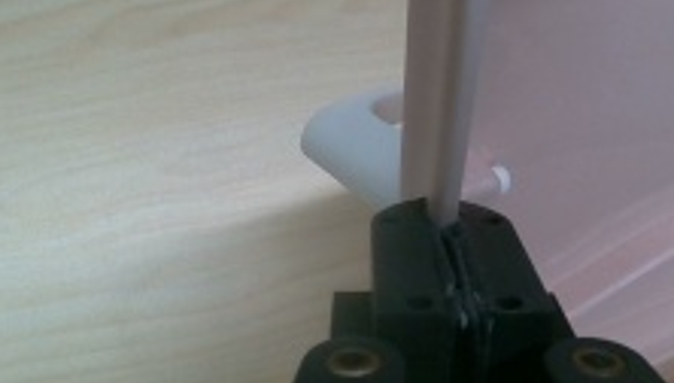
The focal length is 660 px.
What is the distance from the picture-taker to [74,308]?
10.80 inches

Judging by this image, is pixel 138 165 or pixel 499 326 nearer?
pixel 499 326

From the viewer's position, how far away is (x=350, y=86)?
0.314 m

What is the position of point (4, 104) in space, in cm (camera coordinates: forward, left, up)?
(27.9, 13.7, 3.5)

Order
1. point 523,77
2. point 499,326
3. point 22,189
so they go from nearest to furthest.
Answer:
point 499,326 < point 523,77 < point 22,189

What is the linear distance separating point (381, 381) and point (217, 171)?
235 mm

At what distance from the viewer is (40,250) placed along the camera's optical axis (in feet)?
0.901

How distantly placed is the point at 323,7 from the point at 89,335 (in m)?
0.180

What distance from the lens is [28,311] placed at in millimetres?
270

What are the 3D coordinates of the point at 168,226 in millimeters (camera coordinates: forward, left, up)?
(287, 72, -15)

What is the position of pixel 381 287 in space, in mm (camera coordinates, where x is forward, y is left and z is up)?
(85, -6, -12)

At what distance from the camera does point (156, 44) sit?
297 millimetres

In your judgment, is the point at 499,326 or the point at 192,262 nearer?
the point at 499,326

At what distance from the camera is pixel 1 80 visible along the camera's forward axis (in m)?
0.281

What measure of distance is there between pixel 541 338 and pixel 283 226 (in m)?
0.224

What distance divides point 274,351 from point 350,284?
4.5cm

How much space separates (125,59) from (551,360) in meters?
0.260

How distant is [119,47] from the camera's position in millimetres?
293

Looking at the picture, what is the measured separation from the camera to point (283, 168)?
301 millimetres

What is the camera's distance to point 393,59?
320 mm

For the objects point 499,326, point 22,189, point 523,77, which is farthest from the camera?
point 22,189

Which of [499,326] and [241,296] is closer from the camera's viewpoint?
[499,326]
